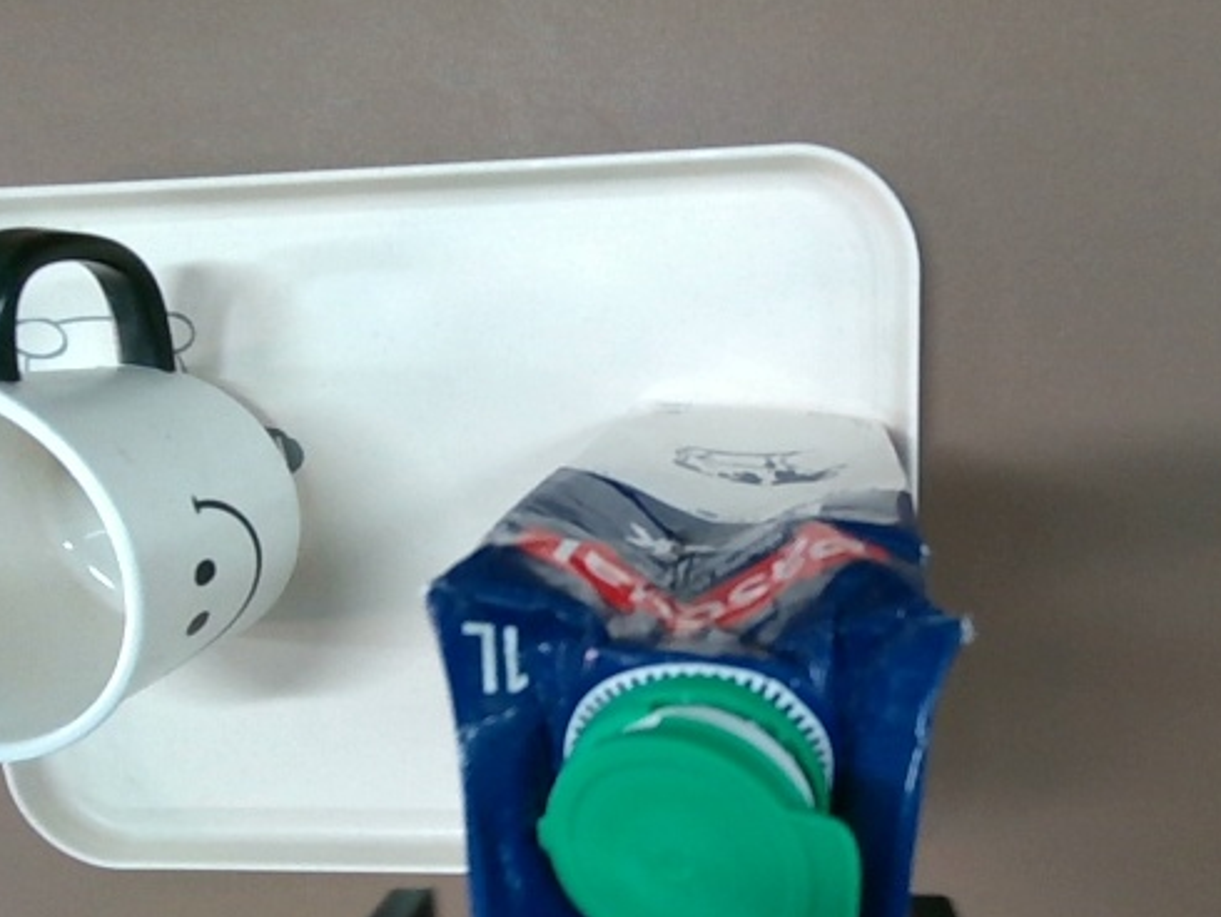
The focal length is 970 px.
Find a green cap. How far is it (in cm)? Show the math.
Location: (693, 840)
Edges: (541, 821), (838, 821)
Apparent size = 838 - 541 = 297 px
Physical size ≈ 3.3 cm
Depth = focal length × physical size / apparent size = 970 × 3.3 / 297 = 10.8 cm
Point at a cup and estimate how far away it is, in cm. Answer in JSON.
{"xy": [118, 509], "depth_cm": 22.6}
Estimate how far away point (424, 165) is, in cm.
27.7
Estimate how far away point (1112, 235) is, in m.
0.271
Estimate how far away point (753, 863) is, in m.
0.104
